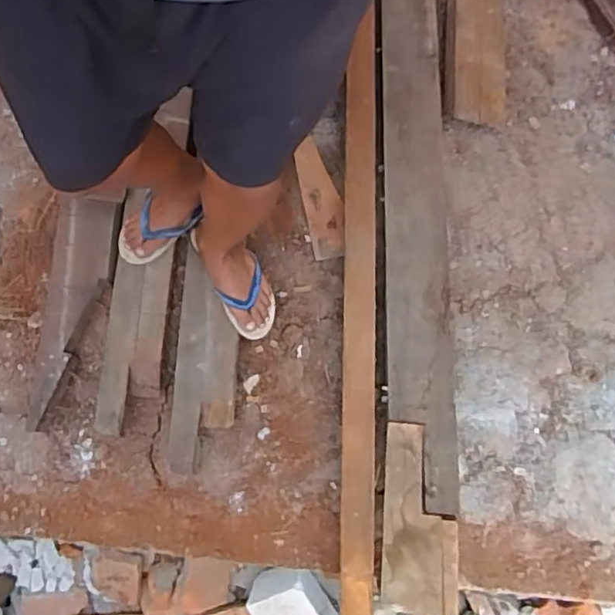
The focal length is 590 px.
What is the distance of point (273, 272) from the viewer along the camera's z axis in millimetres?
1326

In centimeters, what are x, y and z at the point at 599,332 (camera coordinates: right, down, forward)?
(64.8, 5.6, 139.7)

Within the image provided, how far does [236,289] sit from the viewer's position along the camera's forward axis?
1134 mm

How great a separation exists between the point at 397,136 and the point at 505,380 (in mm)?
589

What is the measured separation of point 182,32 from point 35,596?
1.44 metres

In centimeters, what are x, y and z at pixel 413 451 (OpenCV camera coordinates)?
(18.6, 26.0, 109.3)

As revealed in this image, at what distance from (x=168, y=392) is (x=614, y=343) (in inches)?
38.98

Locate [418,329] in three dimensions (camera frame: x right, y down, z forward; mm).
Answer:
(212, 41, 1179)

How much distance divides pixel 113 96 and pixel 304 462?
88.5 centimetres

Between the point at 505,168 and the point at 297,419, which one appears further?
the point at 505,168

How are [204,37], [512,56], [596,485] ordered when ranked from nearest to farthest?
[204,37] < [596,485] < [512,56]

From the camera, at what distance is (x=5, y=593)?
135.9 centimetres

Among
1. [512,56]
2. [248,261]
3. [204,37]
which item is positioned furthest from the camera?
[512,56]

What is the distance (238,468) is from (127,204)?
2.005 ft

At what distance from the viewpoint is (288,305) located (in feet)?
4.25

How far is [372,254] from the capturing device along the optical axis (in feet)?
3.94

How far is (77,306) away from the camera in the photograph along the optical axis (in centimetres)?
113.9

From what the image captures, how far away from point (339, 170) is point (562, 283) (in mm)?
576

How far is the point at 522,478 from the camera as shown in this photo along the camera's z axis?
134.1 cm

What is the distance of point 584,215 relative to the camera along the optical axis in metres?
1.46

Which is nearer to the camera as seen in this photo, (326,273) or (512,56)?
(326,273)

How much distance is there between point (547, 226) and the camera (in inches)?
56.87

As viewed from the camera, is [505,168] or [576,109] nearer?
[505,168]
